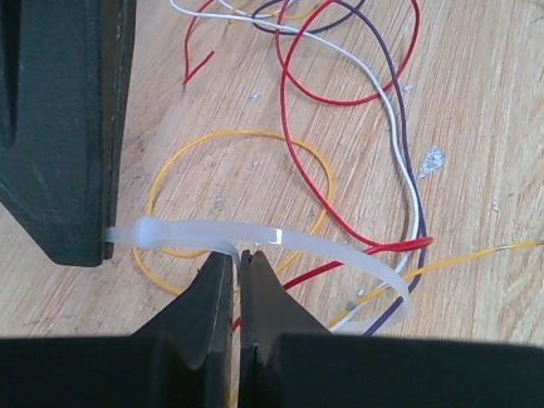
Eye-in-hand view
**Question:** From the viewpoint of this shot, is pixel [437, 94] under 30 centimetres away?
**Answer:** Yes

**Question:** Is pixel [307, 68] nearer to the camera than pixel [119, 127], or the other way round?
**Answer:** pixel [119, 127]

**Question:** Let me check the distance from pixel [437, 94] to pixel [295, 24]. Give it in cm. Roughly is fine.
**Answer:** 10

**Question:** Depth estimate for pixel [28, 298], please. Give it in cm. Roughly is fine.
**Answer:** 26

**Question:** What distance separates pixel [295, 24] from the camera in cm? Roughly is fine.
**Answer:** 30

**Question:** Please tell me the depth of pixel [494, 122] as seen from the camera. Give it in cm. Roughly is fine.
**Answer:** 23

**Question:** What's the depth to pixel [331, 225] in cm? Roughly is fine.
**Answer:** 22

